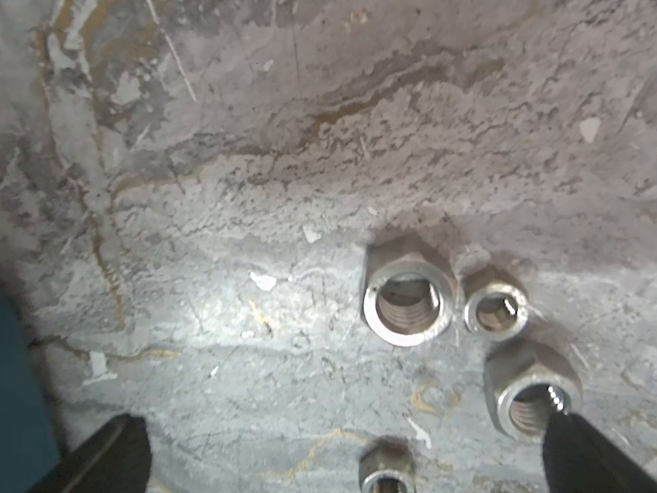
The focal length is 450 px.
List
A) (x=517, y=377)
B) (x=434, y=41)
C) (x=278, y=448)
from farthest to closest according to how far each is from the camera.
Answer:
(x=278, y=448) > (x=517, y=377) > (x=434, y=41)

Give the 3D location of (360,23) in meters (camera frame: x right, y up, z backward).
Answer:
(0.008, 0.050, -0.100)

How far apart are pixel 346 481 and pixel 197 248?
0.087 metres

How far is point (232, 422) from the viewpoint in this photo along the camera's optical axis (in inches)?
5.85

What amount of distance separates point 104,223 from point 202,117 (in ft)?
0.132

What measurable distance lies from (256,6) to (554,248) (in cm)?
9.7

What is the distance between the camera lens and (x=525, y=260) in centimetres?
12.1

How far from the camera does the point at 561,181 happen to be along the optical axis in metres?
0.112

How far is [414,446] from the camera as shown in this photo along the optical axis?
0.487 ft

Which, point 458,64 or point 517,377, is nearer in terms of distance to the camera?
point 458,64

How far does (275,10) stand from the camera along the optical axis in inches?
3.95

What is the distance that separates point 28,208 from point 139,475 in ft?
0.237

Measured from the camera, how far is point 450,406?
0.141m

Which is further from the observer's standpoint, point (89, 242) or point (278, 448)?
point (278, 448)

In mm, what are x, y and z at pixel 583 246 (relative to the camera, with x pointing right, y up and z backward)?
(70, 1, -118)

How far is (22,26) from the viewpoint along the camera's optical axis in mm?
106

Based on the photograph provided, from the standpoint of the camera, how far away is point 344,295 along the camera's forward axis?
12.9cm

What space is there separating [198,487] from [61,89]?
12.2cm

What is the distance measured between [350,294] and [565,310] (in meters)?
0.062

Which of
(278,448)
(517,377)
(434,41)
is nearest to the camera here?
(434,41)

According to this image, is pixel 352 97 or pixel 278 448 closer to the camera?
pixel 352 97

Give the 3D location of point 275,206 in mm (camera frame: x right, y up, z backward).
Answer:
(-14, 11, -119)

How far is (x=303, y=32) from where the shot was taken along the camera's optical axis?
0.334 ft
